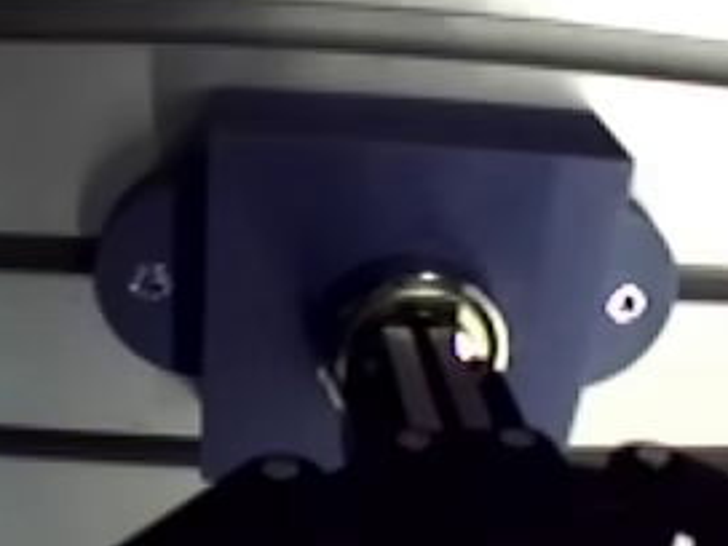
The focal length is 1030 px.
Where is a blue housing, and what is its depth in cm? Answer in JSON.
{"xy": [405, 199], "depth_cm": 17.6}
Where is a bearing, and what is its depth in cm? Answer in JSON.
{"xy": [413, 285], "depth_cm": 17.7}
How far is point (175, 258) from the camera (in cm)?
19.9
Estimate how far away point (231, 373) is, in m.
0.19
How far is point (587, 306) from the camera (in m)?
0.18
